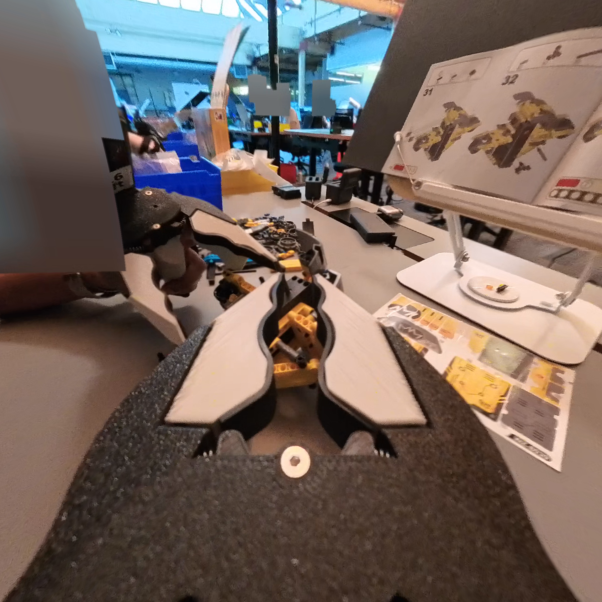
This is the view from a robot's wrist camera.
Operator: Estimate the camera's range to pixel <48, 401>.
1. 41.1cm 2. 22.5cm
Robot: 2
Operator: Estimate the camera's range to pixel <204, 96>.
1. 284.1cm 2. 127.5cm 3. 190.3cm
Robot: 3
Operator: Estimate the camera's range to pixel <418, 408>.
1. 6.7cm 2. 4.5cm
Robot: 1
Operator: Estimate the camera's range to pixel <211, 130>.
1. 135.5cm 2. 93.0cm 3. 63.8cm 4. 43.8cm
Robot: 2
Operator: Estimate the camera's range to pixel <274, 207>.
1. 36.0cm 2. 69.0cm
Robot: 2
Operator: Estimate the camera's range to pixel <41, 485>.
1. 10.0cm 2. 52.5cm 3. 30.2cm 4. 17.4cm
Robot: 4
